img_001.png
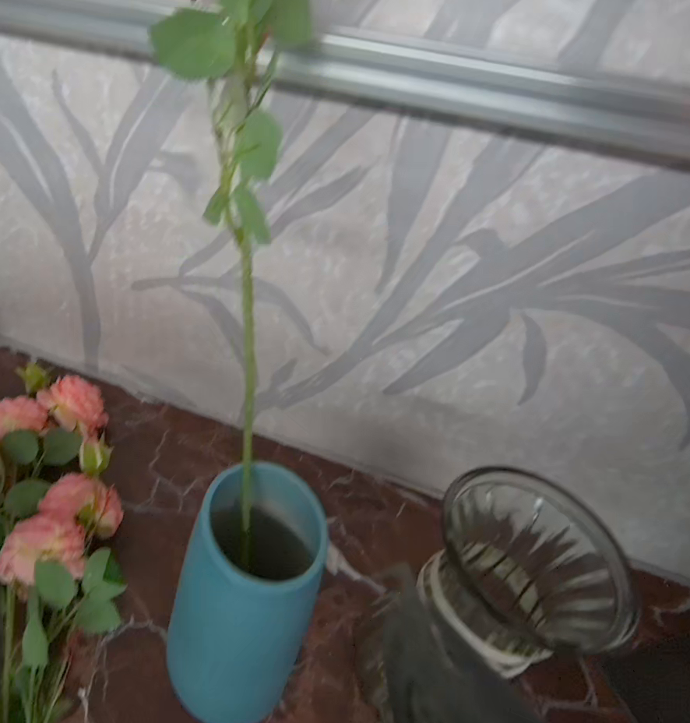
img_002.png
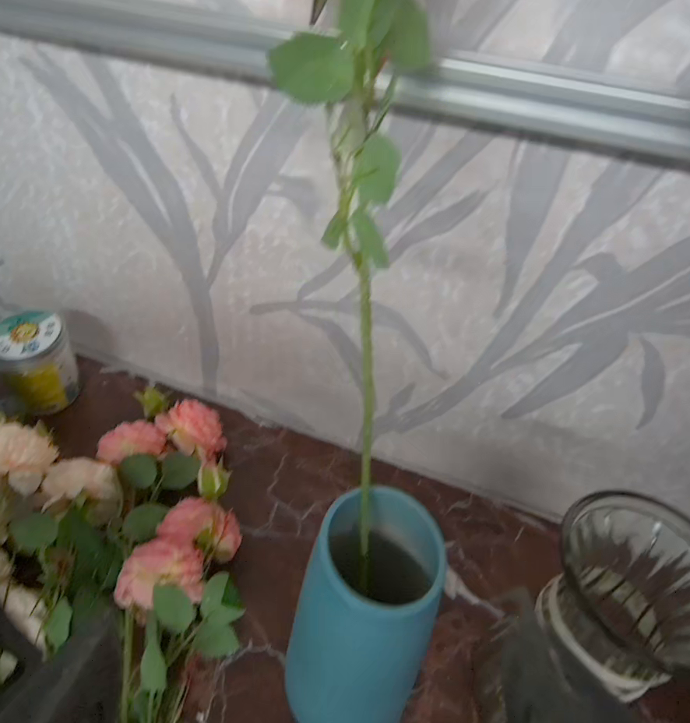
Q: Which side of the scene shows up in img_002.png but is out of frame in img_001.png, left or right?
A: left
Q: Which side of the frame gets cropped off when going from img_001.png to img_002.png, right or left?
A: right
